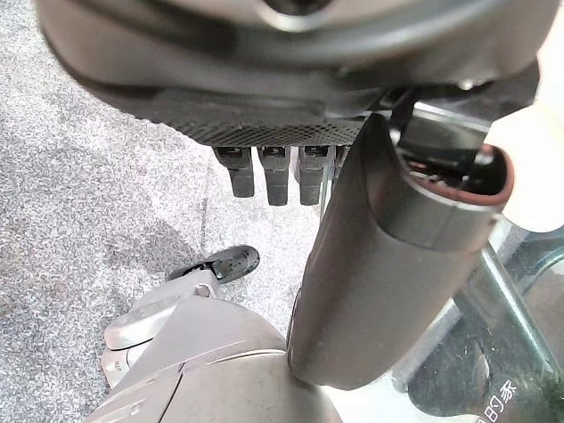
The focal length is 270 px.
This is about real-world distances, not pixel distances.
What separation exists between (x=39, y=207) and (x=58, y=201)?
1.16 inches

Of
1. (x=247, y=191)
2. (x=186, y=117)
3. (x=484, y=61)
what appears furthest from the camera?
(x=247, y=191)

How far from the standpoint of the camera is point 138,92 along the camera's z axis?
0.181 feet

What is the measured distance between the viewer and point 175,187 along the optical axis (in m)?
0.57

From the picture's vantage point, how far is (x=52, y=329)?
0.47 metres

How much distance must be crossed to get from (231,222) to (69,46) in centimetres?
55.1

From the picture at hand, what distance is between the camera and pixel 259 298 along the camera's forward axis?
0.58 m

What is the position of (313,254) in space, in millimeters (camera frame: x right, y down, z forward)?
(9, 12, 74)

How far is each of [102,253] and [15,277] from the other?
132 millimetres

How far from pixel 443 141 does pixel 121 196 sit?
23.68 inches

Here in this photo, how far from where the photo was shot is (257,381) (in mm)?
103

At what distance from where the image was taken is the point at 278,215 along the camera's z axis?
0.62 m

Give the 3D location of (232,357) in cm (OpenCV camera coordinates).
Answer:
(-2.3, 6.7, 12.1)

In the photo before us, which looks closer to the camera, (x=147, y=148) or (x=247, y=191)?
(x=247, y=191)

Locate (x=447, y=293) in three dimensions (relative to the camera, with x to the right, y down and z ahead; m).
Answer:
(0.039, 0.019, 0.060)

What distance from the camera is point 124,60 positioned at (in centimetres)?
4.9

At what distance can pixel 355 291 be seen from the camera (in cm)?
6.3

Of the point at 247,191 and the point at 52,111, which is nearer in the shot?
the point at 247,191

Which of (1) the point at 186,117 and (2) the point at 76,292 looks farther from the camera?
(2) the point at 76,292

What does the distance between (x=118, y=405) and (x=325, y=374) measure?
0.308ft

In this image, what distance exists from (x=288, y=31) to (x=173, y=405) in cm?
12.6

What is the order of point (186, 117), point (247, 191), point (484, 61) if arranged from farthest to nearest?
point (247, 191)
point (186, 117)
point (484, 61)

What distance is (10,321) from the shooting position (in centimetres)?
45.9
